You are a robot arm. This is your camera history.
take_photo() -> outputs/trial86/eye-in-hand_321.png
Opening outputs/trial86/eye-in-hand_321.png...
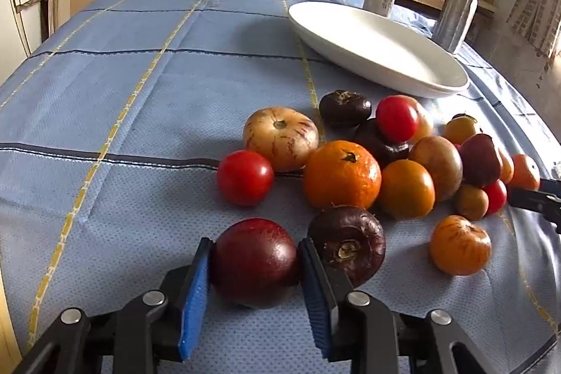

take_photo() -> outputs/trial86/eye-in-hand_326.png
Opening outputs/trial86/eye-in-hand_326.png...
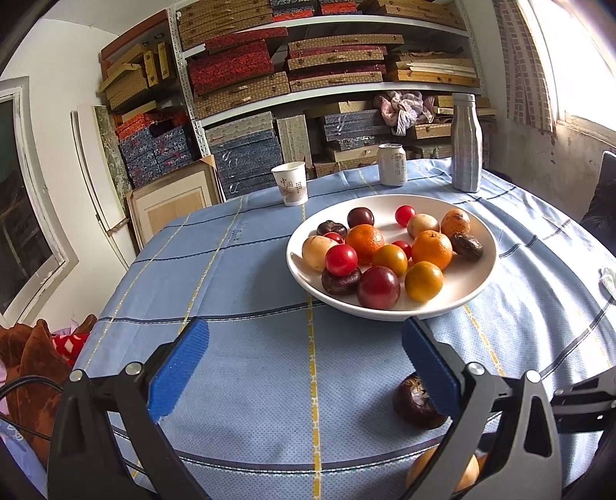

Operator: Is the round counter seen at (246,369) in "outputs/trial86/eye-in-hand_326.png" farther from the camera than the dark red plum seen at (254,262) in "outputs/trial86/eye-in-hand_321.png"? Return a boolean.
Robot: True
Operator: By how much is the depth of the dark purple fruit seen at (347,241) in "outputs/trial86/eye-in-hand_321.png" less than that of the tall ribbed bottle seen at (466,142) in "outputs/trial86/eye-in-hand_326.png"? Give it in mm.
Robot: 235 mm.
